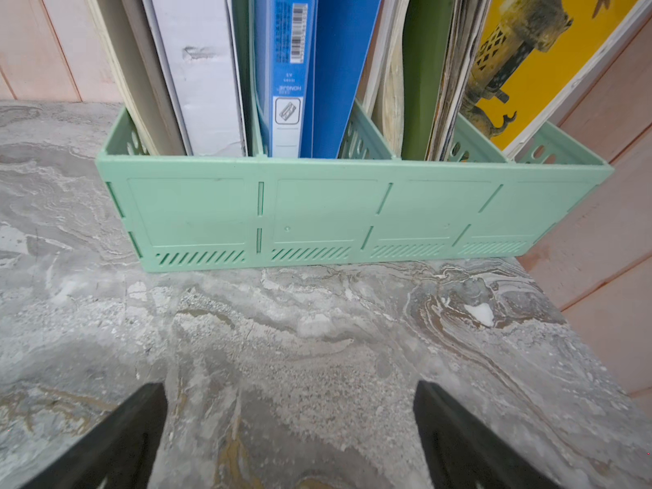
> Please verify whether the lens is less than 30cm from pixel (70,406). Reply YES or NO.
YES
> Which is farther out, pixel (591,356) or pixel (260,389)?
pixel (591,356)
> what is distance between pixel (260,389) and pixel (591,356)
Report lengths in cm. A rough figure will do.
24cm
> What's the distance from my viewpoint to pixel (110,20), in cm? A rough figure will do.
12cm
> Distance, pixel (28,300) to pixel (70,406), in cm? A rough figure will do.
8cm
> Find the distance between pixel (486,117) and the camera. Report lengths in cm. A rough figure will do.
27cm
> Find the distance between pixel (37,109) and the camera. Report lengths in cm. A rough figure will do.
28cm
